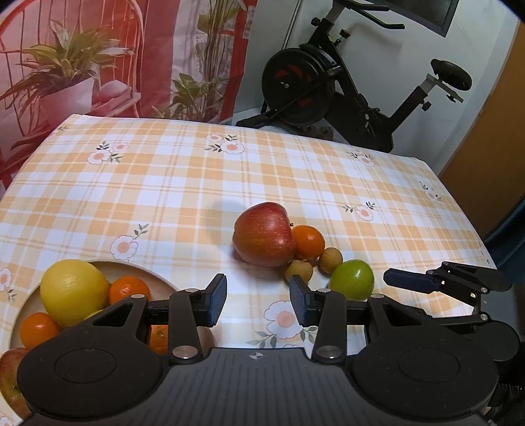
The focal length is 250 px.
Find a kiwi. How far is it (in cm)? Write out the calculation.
Location: (330, 259)
Edge pixels: (320, 269), (339, 250)
Apparent size = √((339 - 320)² + (269 - 250)²) = 27 px
Actual size ≈ 2.8 cm
Depth = focal length × actual size / apparent size = 250 × 2.8 / 27 = 25.9 cm
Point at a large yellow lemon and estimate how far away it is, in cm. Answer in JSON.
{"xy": [73, 289], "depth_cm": 14.0}
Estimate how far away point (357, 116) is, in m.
1.077
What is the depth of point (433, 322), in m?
0.060
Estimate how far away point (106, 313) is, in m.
0.077
